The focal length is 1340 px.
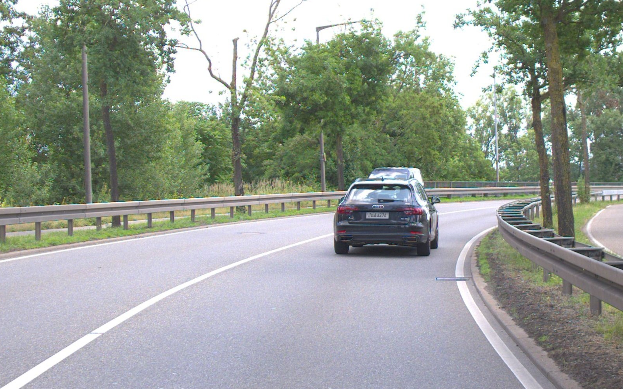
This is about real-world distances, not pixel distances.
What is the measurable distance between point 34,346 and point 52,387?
2175 mm

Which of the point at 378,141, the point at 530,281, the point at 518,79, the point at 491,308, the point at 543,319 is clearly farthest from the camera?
the point at 378,141

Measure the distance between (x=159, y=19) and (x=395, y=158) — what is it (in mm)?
39018

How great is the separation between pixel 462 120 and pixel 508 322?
64013 mm

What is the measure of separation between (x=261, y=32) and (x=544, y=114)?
15.0 meters

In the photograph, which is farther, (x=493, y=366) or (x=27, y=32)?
(x=27, y=32)

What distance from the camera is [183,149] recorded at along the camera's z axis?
5406 cm

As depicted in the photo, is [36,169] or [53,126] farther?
[53,126]

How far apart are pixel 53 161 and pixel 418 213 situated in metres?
24.9

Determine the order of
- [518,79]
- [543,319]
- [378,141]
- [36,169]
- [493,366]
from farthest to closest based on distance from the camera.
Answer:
[378,141] → [36,169] → [518,79] → [543,319] → [493,366]

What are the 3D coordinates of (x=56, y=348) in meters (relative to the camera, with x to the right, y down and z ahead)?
(-2.13, 1.28, 11.19)

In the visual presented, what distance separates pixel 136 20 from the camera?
105ft

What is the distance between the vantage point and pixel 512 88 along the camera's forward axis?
3215 cm

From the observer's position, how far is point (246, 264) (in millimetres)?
21704

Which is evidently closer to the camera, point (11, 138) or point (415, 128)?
point (11, 138)

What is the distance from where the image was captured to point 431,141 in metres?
72.9

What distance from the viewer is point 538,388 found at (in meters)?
9.58

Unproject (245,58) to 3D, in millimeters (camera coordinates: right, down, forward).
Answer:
(-2272, -4626, 45843)

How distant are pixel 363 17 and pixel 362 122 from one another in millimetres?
5843

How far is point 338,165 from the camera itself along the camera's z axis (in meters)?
68.3

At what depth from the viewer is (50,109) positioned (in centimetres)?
4758

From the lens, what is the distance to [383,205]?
2356cm

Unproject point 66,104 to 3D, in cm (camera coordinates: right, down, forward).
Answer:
(-837, -303, 4574)
